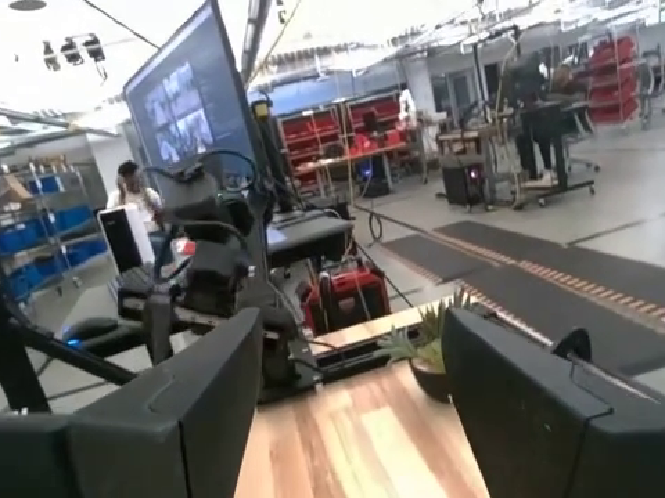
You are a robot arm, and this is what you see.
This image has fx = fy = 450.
How much extra distance from the camera does the surface at (x=370, y=90) have compared with the surface at (x=154, y=329)?
Options: 4.77 meters | 11.13 meters | 7.28 meters | 3.12 meters
4.77 meters
Compare the depth of the surface at (x=583, y=335) and the surface at (x=463, y=321). Which is farther?
Options: the surface at (x=463, y=321) | the surface at (x=583, y=335)
the surface at (x=583, y=335)
How far does the camera sit from the surface at (x=17, y=147)?
Options: 2.60 meters | 4.63 meters | 8.23 meters
4.63 meters
What is the distance between the camera and the surface at (x=68, y=181)?
Options: 4.83 meters | 16.83 meters | 9.01 meters | 31.44 meters
4.83 meters
Distance of the surface at (x=442, y=71) from camera < 2 meters?
Options: Yes | No
No
